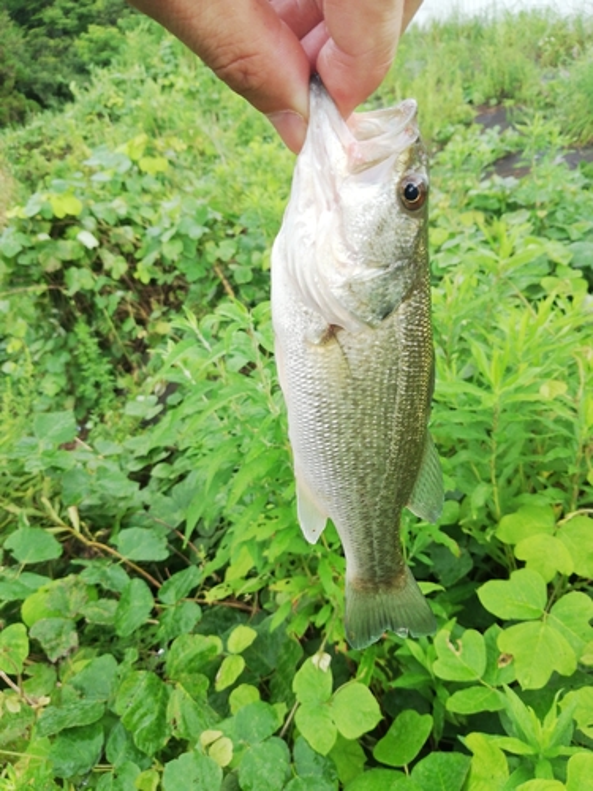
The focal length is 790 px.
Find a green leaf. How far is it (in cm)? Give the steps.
Location: (144, 709)
Endpoints: (136, 671), (154, 753)
Size in the image = √((154 − 136)² + (753 − 671)²) = 84 px
Actual size ≈ 6.5 cm
Depth = focal length × actual size / size in the image = 790 × 6.5 / 84 = 61.1 cm
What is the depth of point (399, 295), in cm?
54.1
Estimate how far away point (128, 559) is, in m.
0.790
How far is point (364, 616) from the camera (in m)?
0.565
